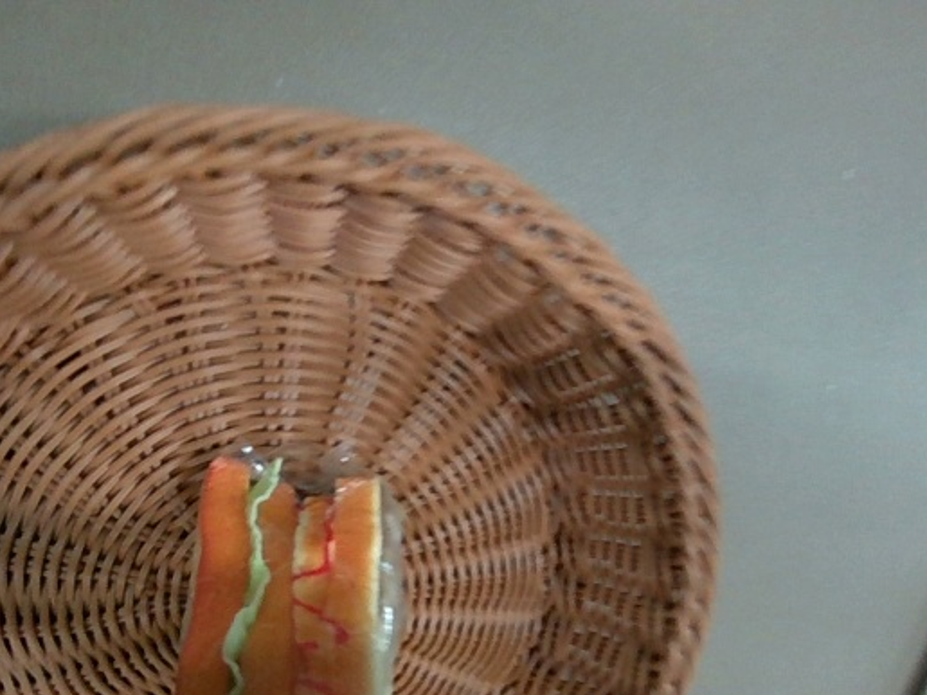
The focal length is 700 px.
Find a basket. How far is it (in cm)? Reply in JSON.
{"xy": [157, 288], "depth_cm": 19.8}
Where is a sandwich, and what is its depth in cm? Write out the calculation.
Location: (285, 670)
Edge pixels: (179, 660), (387, 660)
Span in pixels = 387 - 179 = 208 px
True span ≈ 4.8 cm
Depth = focal length * true span / span in pixels = 700 * 4.8 / 208 = 16.2 cm
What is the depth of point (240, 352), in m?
0.214
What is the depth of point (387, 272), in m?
0.214
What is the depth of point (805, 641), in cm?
34.9
